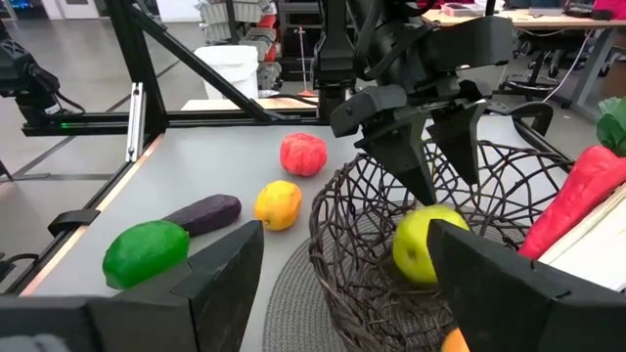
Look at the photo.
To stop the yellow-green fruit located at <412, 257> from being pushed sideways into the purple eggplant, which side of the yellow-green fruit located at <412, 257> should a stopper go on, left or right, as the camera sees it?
left
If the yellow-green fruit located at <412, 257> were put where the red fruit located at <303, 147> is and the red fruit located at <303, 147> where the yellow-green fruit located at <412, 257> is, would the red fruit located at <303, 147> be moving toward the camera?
yes
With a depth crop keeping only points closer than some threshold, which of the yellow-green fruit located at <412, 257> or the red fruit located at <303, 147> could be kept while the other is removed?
the yellow-green fruit
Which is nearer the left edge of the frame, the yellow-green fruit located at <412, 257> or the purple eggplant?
the purple eggplant
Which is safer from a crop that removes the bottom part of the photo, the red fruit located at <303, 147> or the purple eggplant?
the red fruit
